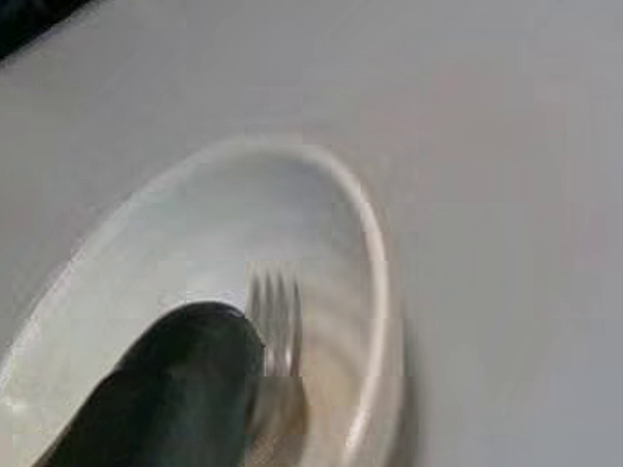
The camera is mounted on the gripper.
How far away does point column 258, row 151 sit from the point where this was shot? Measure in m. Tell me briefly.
Maybe 0.22 metres.
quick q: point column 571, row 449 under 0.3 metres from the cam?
yep
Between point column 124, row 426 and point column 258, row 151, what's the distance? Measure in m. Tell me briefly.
Best guess: 0.16 metres.
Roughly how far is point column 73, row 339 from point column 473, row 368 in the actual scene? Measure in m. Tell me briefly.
~0.14 metres
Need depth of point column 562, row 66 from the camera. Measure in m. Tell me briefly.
0.25 metres or so.
